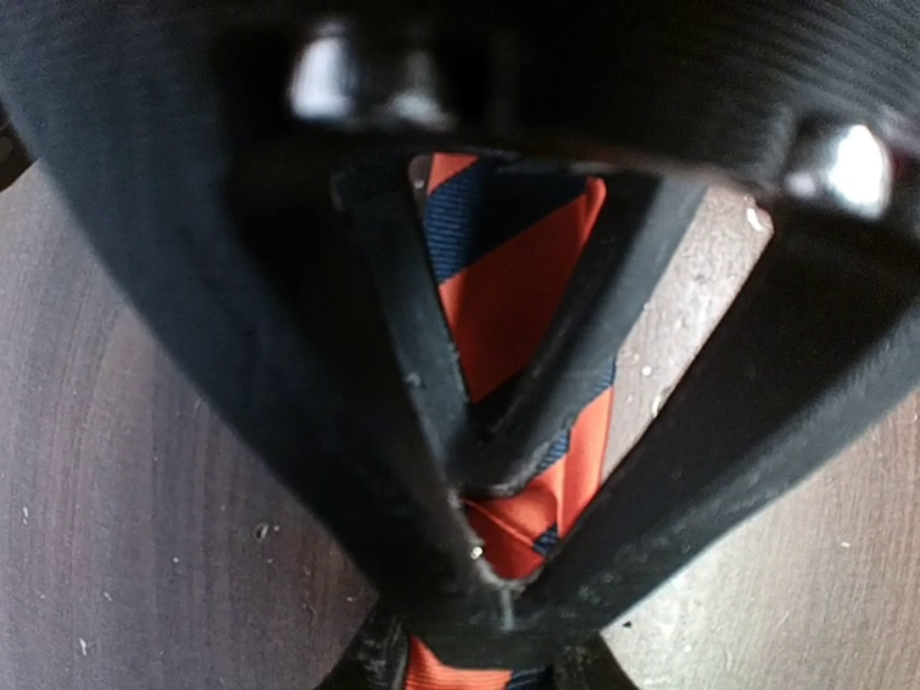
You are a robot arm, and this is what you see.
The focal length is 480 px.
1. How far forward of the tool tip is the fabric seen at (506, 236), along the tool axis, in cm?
4.2
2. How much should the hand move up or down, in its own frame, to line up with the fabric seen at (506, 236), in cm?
6.9 up
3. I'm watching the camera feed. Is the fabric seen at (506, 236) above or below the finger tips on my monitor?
above
